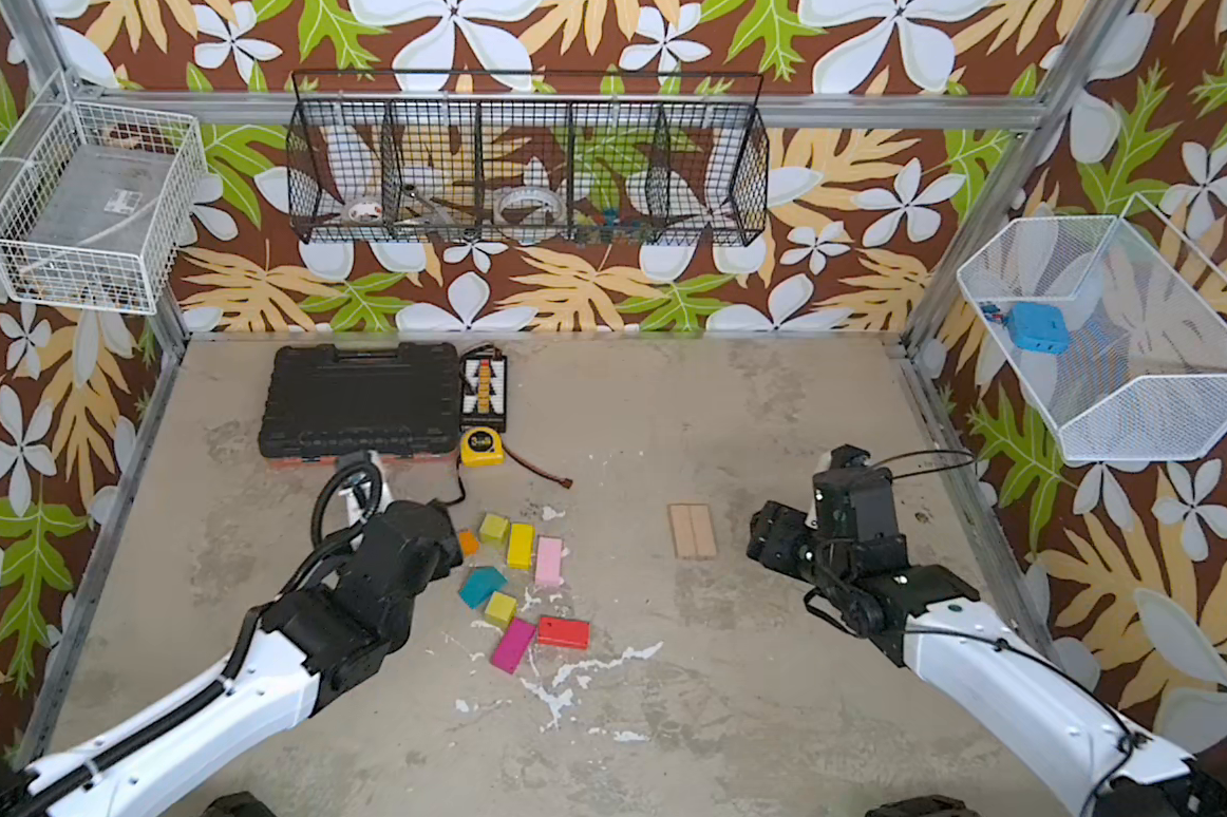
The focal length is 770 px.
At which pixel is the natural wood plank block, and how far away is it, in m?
(693, 533), 0.990 m
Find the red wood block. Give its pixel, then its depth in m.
(567, 633), 0.920 m
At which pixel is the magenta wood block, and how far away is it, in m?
(509, 651), 0.904 m
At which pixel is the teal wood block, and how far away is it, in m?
(477, 583), 0.968 m
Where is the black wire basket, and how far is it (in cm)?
(394, 155), 98.2 cm
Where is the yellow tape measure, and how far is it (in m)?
(480, 445), 1.070 m
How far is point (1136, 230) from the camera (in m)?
0.82
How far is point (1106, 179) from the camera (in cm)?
87.5
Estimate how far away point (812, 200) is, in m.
1.07
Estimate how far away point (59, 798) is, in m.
0.43
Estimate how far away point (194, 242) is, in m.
1.13
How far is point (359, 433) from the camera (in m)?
1.04
